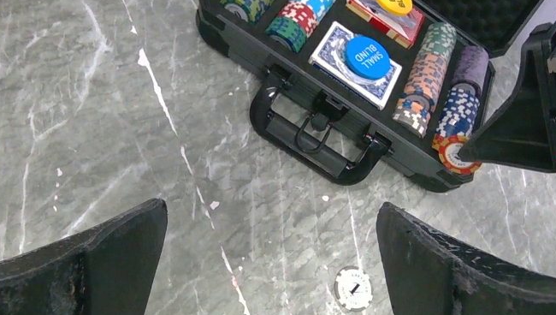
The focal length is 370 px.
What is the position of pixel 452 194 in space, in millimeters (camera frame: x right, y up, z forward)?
(208, -44, 432)

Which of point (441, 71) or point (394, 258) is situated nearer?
point (394, 258)

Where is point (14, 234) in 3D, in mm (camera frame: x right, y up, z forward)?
(-195, -58, 274)

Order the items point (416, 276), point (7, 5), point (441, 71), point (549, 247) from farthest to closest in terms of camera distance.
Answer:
point (549, 247), point (441, 71), point (7, 5), point (416, 276)

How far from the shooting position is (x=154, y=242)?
0.136 m

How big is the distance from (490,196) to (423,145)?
0.500 feet

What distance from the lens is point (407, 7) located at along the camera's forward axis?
42.3 centimetres

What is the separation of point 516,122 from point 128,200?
12.44 inches

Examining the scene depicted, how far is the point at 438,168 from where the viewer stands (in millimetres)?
374

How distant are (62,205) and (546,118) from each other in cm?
36.5

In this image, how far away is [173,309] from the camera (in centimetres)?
28.8

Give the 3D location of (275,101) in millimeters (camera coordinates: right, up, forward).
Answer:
(-2, 60, 400)

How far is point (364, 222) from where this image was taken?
1.240ft

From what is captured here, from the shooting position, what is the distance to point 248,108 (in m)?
0.387

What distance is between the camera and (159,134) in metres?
0.343

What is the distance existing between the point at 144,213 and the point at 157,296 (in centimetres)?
19.2

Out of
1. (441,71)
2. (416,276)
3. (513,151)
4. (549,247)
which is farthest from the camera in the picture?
(549,247)

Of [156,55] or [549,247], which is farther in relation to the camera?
[549,247]

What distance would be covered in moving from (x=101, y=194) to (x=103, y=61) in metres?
0.134

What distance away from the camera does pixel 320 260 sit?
1.130 feet

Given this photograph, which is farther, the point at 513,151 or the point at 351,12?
the point at 351,12

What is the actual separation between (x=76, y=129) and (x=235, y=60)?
0.549ft

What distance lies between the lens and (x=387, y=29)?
1.387ft
